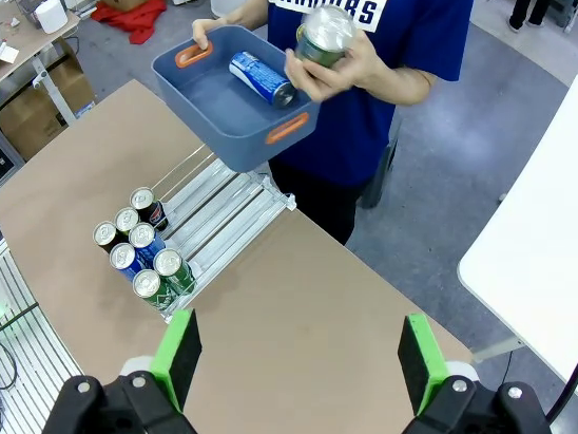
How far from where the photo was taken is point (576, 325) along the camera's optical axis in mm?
712

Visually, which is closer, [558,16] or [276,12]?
[276,12]

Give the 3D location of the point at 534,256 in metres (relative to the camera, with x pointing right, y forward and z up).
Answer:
(0.606, 0.800, -0.096)

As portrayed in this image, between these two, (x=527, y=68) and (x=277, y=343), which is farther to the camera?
(x=527, y=68)

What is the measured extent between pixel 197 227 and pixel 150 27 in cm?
237.6

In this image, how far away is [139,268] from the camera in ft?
2.234

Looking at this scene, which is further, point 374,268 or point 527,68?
point 527,68

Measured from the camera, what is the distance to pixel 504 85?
2.309 m

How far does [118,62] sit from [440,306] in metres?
2.547

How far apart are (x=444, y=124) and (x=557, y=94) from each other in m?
1.213

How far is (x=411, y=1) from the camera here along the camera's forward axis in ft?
1.778

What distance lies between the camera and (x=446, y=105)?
2.191 metres

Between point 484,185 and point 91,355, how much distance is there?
1999mm

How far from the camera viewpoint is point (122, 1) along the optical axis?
254.5 centimetres

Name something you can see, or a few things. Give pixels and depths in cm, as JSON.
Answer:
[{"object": "blue-and-white can", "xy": [264, 78], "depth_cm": 63.2}]

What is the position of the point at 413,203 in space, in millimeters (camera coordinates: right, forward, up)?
(640, 1876, 70)

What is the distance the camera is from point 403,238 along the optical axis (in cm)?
179.2

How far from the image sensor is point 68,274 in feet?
2.561
